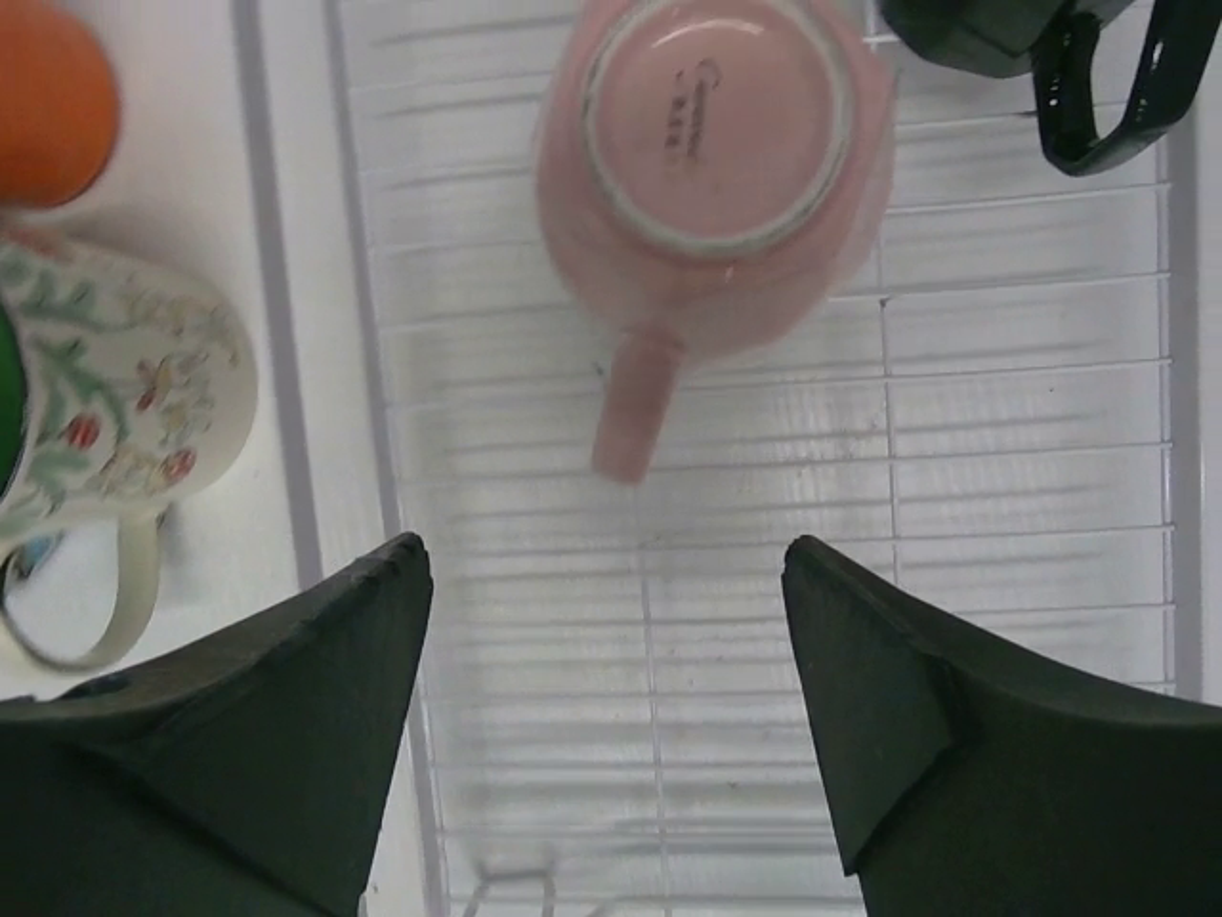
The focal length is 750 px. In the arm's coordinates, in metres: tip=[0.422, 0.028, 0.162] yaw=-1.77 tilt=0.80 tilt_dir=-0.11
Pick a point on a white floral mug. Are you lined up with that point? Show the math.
White floral mug: at (128, 383)
Where the gripper would land if it went straight down: (644, 478)
Error right in the image ≈ -0.159 m
Error up in the image ≈ 0.035 m
Image right, in the arm's axes = (cos(yaw), sin(yaw)) = (cos(-1.77), sin(-1.77)) = (-0.198, -0.980)
Image up, in the arm's axes = (-sin(yaw), cos(yaw)) = (0.980, -0.198)
Move = error right × image right + error up × image up = -0.159 × (-0.198, -0.980) + 0.035 × (0.980, -0.198) = (0.066, 0.149) m
Target = tip + move = (0.422, 0.028) + (0.066, 0.149) = (0.488, 0.177) m
Length of the move = √(0.066² + 0.149²) = 0.163 m
Lined up (within 0.02 m)? 0.163 ≥ 0.02, so no
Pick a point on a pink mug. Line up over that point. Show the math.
Pink mug: at (715, 163)
Where the gripper would land if it went straight down: (644, 478)
Error right in the image ≈ 0.020 m
Error up in the image ≈ 0.072 m
Image right, in the arm's axes = (cos(yaw), sin(yaw)) = (cos(-1.77), sin(-1.77)) = (-0.198, -0.980)
Image up, in the arm's axes = (-sin(yaw), cos(yaw)) = (0.980, -0.198)
Move = error right × image right + error up × image up = 0.020 × (-0.198, -0.980) + 0.072 × (0.980, -0.198) = (0.067, -0.034) m
Target = tip + move = (0.422, 0.028) + (0.067, -0.034) = (0.489, -0.006) m
Length of the move = √(0.067² + (-0.034)²) = 0.075 m
Lined up to begin with (within 0.02 m)? 0.075 ≥ 0.02, so no
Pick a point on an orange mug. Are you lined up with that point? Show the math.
Orange mug: at (58, 77)
Where the gripper would land if it went straight down: (644, 478)
Error right in the image ≈ -0.212 m
Error up in the image ≈ 0.146 m
Image right, in the arm's axes = (cos(yaw), sin(yaw)) = (cos(-1.77), sin(-1.77)) = (-0.198, -0.980)
Image up, in the arm's axes = (-sin(yaw), cos(yaw)) = (0.980, -0.198)
Move = error right × image right + error up × image up = -0.212 × (-0.198, -0.980) + 0.146 × (0.980, -0.198) = (0.185, 0.179) m
Target = tip + move = (0.422, 0.028) + (0.185, 0.179) = (0.607, 0.207) m
Length of the move = √(0.185² + 0.179²) = 0.257 m
Lined up (within 0.02 m)? 0.257 ≥ 0.02, so no
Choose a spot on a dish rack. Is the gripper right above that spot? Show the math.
Dish rack: at (969, 421)
Where the gripper would land if it went straight down: (644, 478)
Error right in the image ≈ 0.124 m
Error up in the image ≈ 0.024 m
Image right, in the arm's axes = (cos(yaw), sin(yaw)) = (cos(-1.77), sin(-1.77)) = (-0.198, -0.980)
Image up, in the arm's axes = (-sin(yaw), cos(yaw)) = (0.980, -0.198)
Move = error right × image right + error up × image up = 0.124 × (-0.198, -0.980) + 0.024 × (0.980, -0.198) = (-0.001, -0.126) m
Target = tip + move = (0.422, 0.028) + (-0.001, -0.126) = (0.421, -0.098) m
Length of the move = √((-0.001)² + (-0.126)²) = 0.126 m
Lined up (within 0.02 m)? 0.126 ≥ 0.02, so no
